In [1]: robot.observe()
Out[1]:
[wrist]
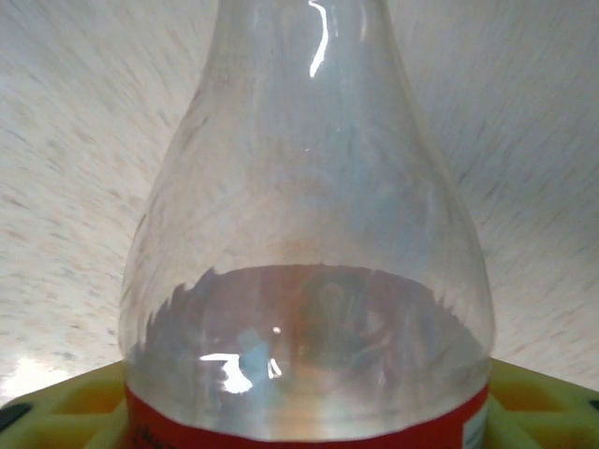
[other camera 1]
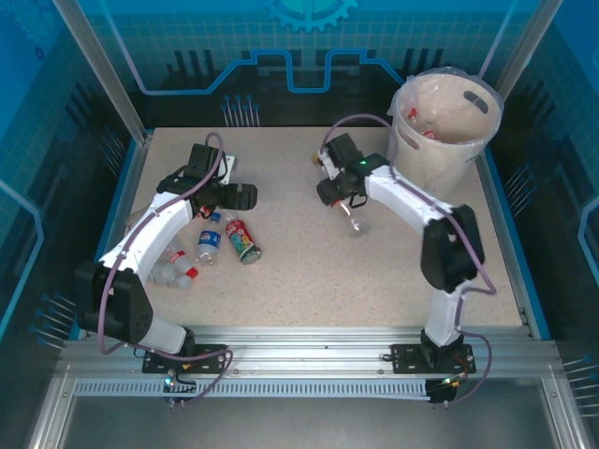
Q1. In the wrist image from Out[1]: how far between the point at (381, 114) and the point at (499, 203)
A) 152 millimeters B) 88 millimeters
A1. B

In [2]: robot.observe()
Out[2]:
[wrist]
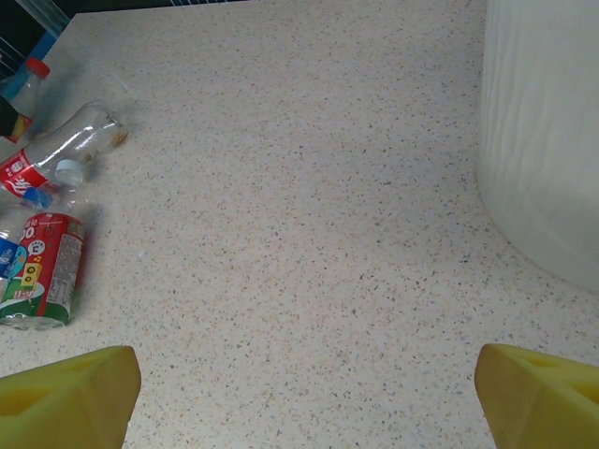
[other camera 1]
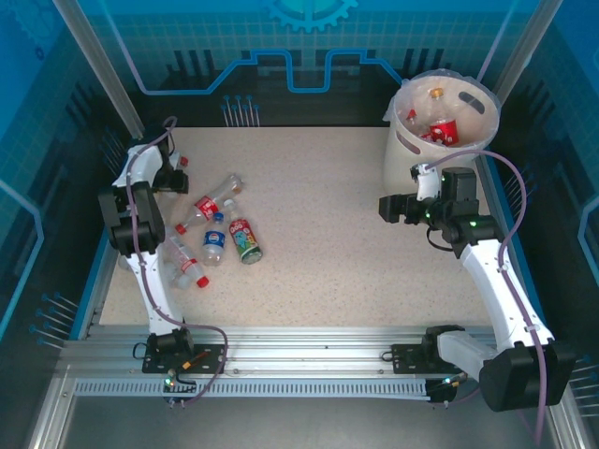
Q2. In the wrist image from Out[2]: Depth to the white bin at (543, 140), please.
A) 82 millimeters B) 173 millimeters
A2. B

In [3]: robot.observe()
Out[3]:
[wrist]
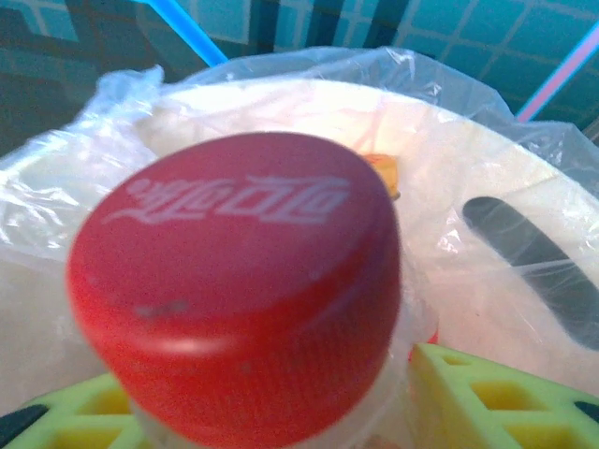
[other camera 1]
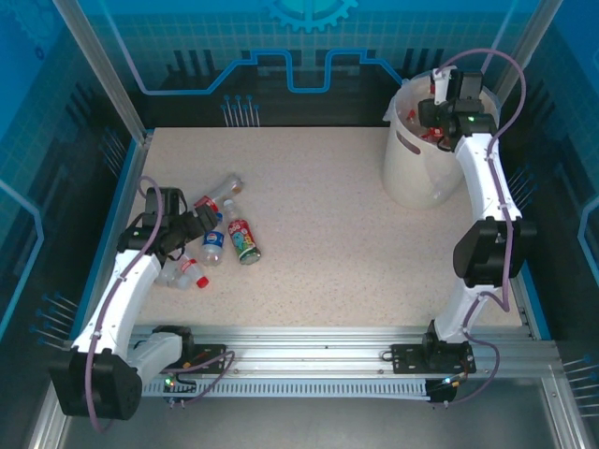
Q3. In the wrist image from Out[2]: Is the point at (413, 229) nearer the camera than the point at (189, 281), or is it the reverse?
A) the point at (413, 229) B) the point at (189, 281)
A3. A

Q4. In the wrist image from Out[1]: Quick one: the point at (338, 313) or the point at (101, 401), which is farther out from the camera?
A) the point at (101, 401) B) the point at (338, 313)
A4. B

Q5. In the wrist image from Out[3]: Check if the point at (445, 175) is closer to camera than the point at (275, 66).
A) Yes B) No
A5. B

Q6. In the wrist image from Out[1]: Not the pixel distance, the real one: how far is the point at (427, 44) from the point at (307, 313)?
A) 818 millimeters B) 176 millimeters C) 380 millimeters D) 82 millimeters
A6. B

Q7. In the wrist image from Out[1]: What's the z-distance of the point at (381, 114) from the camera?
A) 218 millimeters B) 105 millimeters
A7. A

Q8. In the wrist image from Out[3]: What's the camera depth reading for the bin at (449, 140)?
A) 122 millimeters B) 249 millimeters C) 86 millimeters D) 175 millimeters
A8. D

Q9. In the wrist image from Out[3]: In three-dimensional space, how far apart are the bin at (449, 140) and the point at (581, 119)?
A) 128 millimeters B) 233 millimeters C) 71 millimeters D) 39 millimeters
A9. B

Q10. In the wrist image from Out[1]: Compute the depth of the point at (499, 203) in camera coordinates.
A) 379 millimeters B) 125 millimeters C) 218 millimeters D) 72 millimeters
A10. C

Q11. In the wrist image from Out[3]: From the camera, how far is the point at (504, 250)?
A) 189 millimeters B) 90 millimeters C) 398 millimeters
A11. A

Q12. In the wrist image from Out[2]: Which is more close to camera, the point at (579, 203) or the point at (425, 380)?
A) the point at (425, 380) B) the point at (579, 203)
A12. B

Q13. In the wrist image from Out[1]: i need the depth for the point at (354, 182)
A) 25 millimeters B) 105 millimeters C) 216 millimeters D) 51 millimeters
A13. C

